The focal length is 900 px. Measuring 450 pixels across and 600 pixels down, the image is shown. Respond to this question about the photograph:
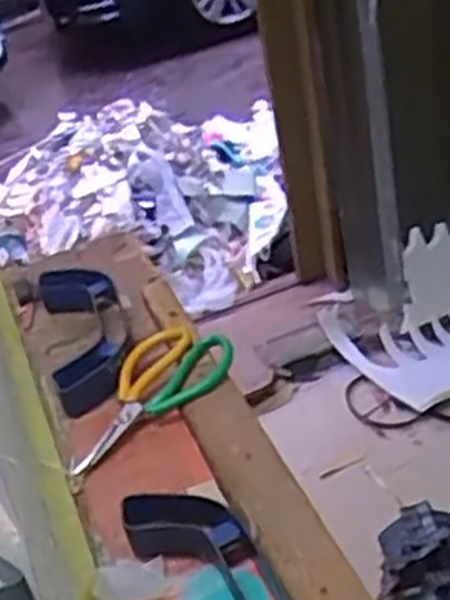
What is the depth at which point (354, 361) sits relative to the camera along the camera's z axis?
7.854 feet

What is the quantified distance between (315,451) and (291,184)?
0.96 m

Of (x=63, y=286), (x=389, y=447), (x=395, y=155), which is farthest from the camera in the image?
(x=395, y=155)

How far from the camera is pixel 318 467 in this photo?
206.8 centimetres

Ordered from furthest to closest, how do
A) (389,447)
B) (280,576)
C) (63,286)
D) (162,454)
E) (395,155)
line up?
1. (395,155)
2. (389,447)
3. (63,286)
4. (162,454)
5. (280,576)

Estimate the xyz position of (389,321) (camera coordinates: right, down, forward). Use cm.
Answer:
(42.9, 6.0, 240.6)

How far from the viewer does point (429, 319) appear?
94.18 inches

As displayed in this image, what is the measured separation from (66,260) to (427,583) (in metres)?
1.00

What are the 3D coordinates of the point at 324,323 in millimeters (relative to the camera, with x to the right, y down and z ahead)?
(270, 65, 2486)

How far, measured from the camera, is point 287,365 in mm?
2390

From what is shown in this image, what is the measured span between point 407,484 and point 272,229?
1064 millimetres

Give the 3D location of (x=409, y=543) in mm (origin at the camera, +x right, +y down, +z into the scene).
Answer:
(358, 473, 1735)

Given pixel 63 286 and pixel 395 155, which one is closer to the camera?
pixel 63 286

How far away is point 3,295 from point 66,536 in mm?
437

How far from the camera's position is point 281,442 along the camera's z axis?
2.12 meters

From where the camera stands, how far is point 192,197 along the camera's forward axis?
294.5 centimetres

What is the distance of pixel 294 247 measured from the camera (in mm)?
2775

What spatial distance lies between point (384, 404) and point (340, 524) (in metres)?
0.41

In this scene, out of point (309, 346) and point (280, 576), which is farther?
point (309, 346)

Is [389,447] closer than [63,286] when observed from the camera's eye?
No

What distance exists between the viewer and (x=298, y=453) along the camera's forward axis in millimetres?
2096

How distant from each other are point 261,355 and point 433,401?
1.586ft

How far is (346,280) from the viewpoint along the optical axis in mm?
2602
